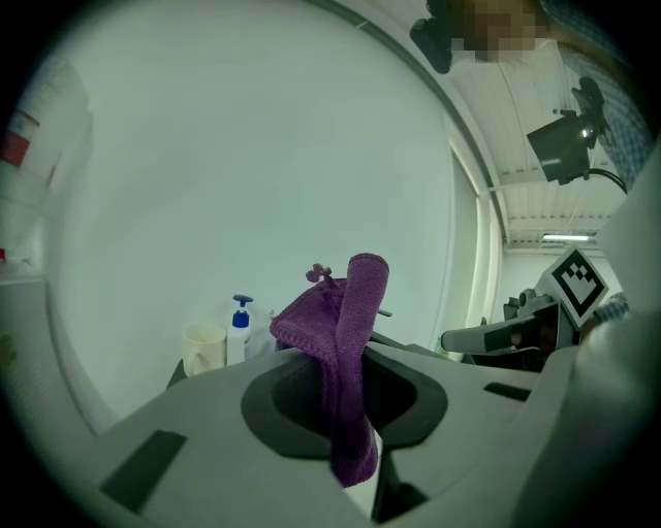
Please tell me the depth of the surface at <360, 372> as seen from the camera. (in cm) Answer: about 8.2 centimetres
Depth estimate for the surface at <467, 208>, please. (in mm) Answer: about 1486 millimetres
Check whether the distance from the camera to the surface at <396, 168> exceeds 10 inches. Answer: yes
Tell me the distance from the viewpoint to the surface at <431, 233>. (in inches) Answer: about 26.3 inches
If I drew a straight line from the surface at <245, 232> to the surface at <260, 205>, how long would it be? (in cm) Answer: about 6.8 centimetres
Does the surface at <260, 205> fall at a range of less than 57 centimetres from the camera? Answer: yes
